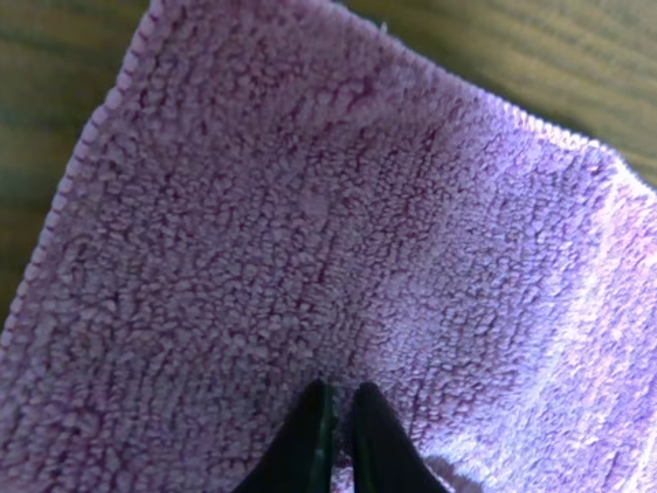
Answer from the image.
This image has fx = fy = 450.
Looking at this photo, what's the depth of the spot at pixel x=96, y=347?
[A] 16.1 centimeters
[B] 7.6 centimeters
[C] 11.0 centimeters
B

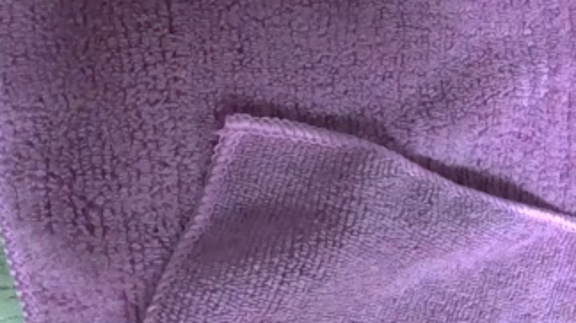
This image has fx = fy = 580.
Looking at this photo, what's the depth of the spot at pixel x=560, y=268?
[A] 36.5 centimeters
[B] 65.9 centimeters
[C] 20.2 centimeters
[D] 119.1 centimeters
C

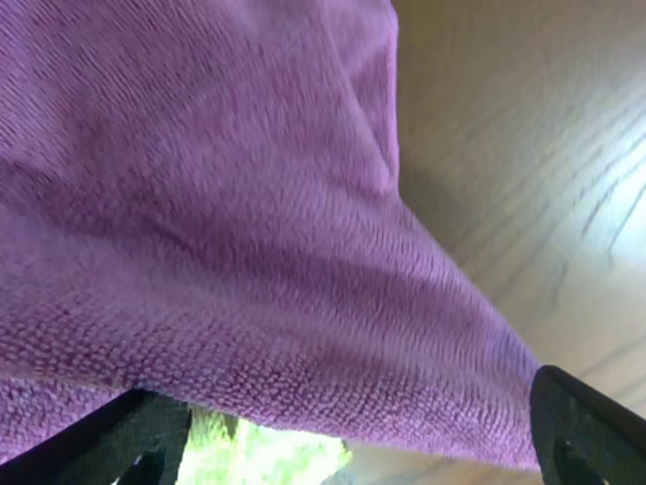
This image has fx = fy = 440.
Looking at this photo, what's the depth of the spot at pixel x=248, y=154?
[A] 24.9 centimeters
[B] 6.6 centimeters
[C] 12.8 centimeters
C

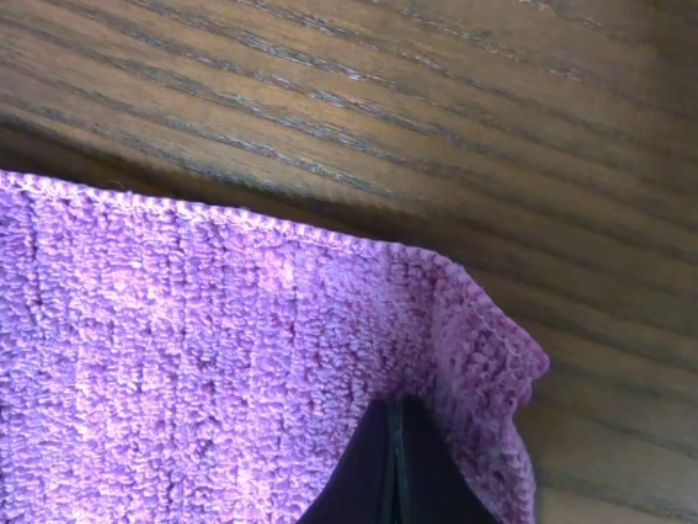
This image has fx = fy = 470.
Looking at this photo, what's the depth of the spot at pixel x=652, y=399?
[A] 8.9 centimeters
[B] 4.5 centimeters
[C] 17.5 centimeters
A

